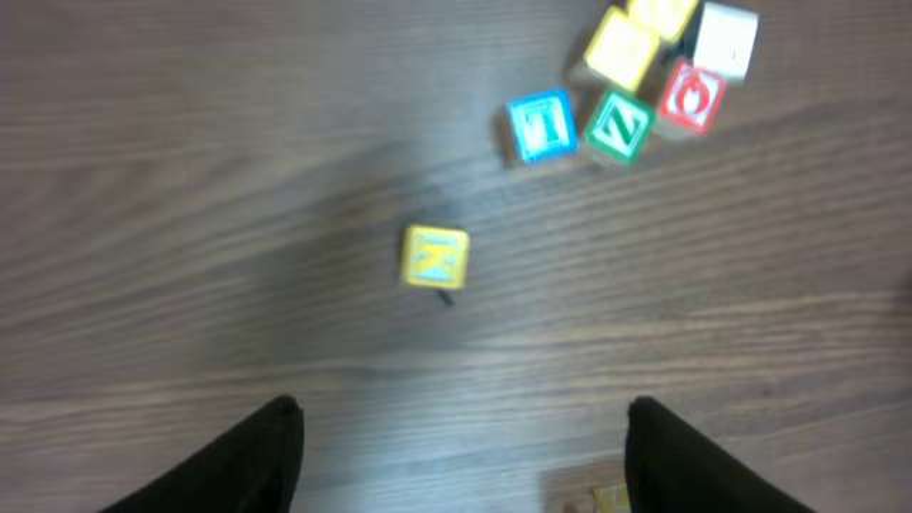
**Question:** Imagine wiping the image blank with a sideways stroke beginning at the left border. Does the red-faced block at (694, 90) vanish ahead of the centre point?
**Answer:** no

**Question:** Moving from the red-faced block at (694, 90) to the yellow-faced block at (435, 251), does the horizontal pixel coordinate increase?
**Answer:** no

